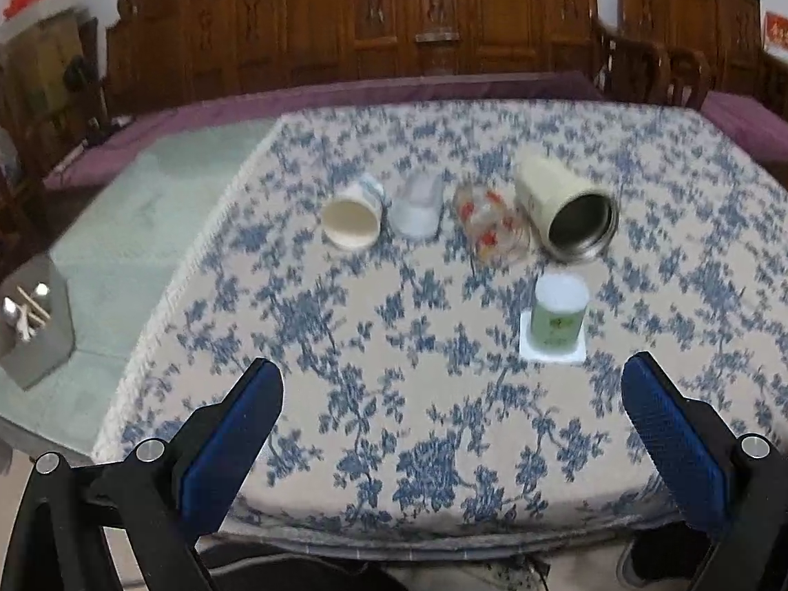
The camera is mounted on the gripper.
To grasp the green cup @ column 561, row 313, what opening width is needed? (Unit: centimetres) The real width of the green cup @ column 561, row 313 is roughly 5 centimetres.
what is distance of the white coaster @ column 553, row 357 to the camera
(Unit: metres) In this image, the depth of the white coaster @ column 553, row 357 is roughly 0.37 metres.
